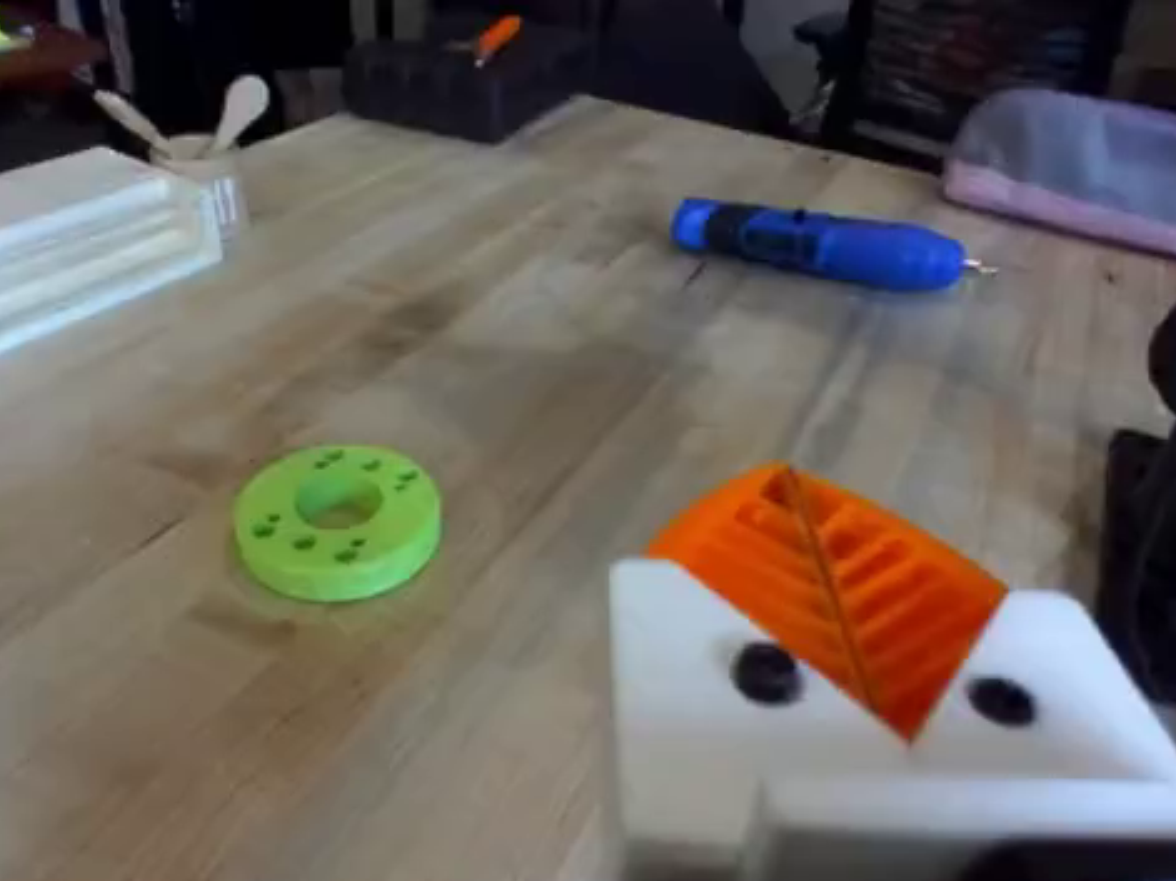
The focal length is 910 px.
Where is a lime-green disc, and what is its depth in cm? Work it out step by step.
Location: (338, 510)
Endpoints: (235, 524), (438, 524)
Size in the image = 438 - 235 = 203 px
Real size: about 8.7 cm
Distance = focal length * real size / size in the image = 910 * 8.7 / 203 = 39.0 cm
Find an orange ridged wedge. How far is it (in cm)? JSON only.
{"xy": [855, 587], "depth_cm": 13.7}
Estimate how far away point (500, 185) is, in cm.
77.0
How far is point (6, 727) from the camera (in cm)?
32.7
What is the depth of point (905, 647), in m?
0.12
